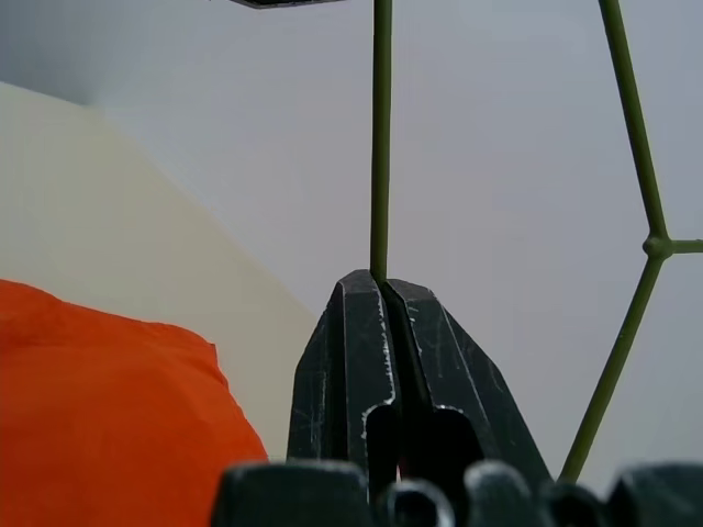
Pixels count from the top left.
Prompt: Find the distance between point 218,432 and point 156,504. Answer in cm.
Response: 6.4

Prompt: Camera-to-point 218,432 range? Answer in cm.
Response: 28.6

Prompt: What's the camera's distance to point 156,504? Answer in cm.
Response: 22.5

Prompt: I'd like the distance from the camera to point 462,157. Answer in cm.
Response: 58.0

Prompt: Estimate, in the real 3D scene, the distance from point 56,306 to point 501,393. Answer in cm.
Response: 31.6

